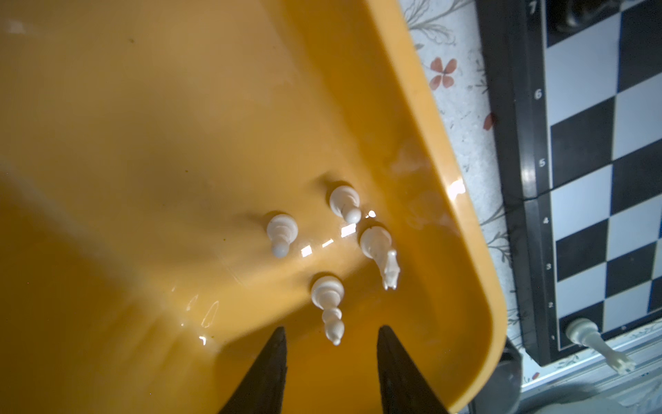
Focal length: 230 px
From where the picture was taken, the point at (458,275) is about 3.3 in away.
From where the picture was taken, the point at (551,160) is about 4.6 in away.
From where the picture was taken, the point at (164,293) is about 5.2 in away.
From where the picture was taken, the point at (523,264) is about 5.7 in away.
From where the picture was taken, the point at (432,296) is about 4.5 in away.
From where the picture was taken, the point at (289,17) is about 3.7 in away.
